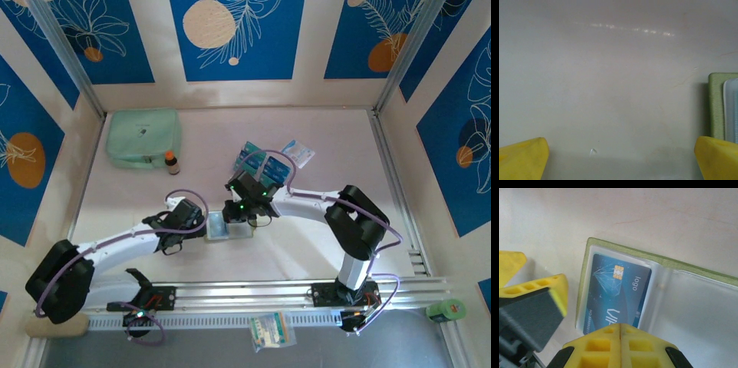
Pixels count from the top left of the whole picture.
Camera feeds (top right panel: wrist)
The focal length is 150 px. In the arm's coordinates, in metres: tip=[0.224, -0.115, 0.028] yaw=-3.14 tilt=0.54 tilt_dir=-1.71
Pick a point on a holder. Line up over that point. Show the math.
Holder: pixel (716, 105)
Going straight down, the gripper lands at: (619, 138)
Offset right in the picture ≈ 0.069 m
Offset up in the picture ≈ 0.024 m
Picture right, in the arm's axes = (cos(yaw), sin(yaw)) = (cos(-3.14), sin(-3.14)) = (-1.000, -0.002)
Picture up, in the arm's axes = (-sin(yaw), cos(yaw)) = (0.002, -1.000)
Move = offset right * picture right + offset up * picture up = 0.069 * (-1.000, -0.002) + 0.024 * (0.002, -1.000) = (-0.069, -0.024) m
Goal = tip + move = (0.224, -0.115) + (-0.069, -0.024) = (0.155, -0.139) m
Distance to move = sqrt((-0.069)^2 + (-0.024)^2) = 0.073 m
Lined up to begin with (within 0.02 m)? 0.073 >= 0.02, so no
